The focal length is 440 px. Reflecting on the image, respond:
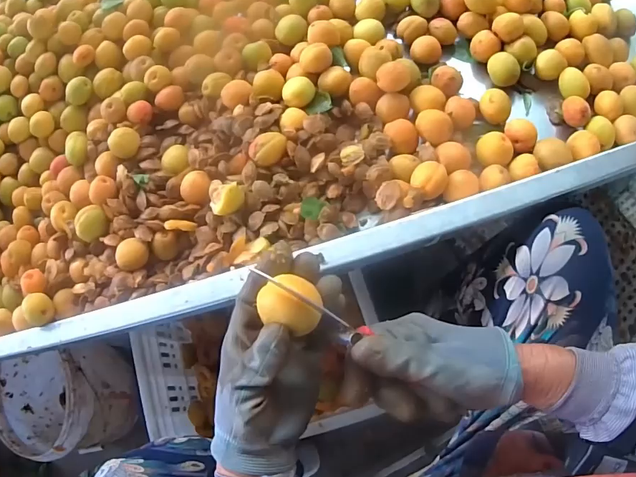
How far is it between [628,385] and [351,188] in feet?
1.033

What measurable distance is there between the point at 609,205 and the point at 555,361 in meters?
0.673

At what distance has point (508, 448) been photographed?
335 millimetres

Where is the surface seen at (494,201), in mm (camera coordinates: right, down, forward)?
(157, -31, 370)

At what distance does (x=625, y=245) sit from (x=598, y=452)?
0.652 m

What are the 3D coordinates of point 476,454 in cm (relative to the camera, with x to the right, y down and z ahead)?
(14.4, 20.0, 35.1)

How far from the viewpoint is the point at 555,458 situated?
32.0 centimetres

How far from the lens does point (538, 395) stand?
0.266 meters

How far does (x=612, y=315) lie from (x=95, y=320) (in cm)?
51.9

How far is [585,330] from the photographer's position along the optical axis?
1.127 ft

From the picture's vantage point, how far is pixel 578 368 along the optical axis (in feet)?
0.852

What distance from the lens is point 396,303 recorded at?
2.625ft

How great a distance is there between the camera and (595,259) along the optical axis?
344 millimetres

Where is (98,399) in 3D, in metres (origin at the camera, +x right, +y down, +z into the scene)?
(-0.450, 0.335, 0.780)

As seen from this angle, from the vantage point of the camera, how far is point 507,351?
0.849 ft

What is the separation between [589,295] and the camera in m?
0.344
